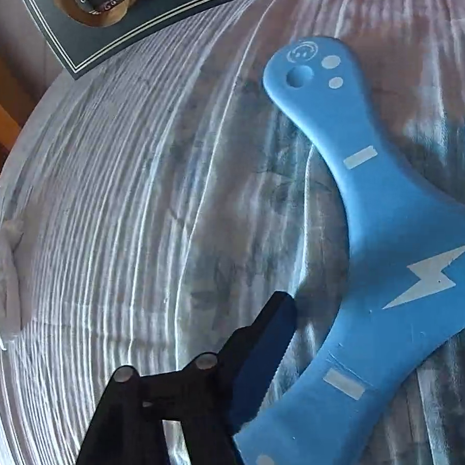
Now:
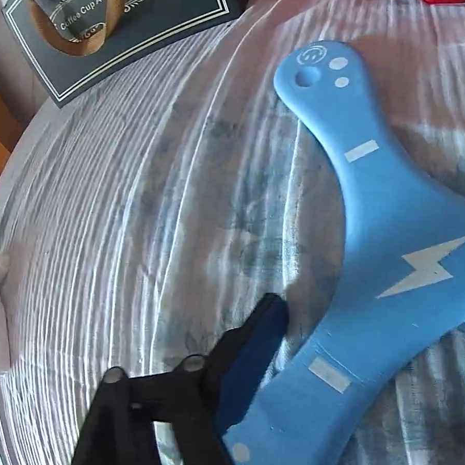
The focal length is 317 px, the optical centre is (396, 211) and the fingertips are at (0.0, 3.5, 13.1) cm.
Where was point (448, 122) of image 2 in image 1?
[458, 83]
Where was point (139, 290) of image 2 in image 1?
[167, 233]
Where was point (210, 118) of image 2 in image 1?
[239, 78]
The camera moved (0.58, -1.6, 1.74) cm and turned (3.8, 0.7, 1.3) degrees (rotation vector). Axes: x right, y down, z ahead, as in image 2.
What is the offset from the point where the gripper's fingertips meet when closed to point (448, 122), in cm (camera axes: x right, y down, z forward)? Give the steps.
In image 1: (458, 83)
Lens distortion: too large to triangulate
Estimated depth ≈ 15.5 cm
Right of the camera ≈ 2.6 cm
Down from the camera ≈ -4.5 cm
From the fingertips = (right, down, depth) − fingertips = (2.6, -4.5, 15.5) − (0.0, 3.5, 13.1) = (2.6, -8.0, 2.4) cm
Between the fingers? no
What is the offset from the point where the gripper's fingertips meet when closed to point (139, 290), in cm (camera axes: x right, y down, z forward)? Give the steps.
In image 1: (167, 233)
Lens distortion: too large to triangulate
Estimated depth ≈ 11.1 cm
Right of the camera ≈ -12.3 cm
Down from the camera ≈ 3.8 cm
From the fingertips = (right, down, depth) − fingertips = (-12.3, 3.8, 11.1) − (0.0, 3.5, 13.1) = (-12.3, 0.3, -2.0) cm
Between the fingers? no
